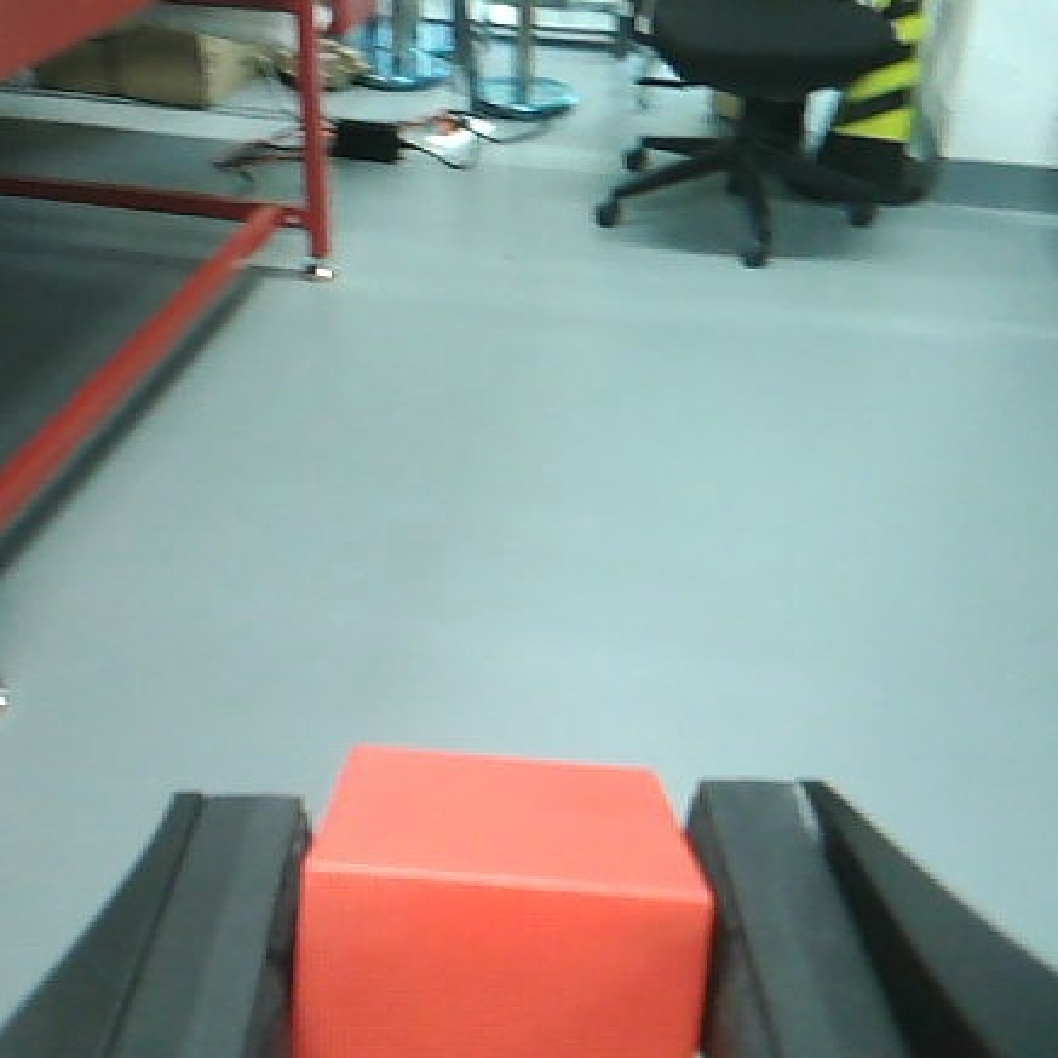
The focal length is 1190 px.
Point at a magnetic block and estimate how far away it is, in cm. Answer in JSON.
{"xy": [497, 957], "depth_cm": 9.6}
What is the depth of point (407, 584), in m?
1.729
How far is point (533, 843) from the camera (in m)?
0.102
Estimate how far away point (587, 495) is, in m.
1.918
